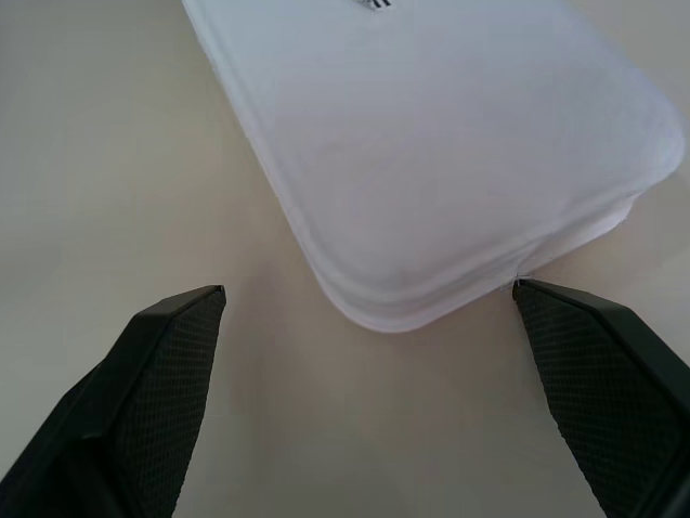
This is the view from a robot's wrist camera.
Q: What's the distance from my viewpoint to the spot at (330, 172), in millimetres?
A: 97 millimetres.
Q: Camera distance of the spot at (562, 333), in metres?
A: 0.082 metres.
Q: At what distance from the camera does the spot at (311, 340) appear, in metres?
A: 0.102 metres.
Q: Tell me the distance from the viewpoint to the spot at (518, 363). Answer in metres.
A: 0.095 metres.
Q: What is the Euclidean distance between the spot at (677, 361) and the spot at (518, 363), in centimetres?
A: 3.4 centimetres.
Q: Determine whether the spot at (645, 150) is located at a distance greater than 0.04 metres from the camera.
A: Yes.
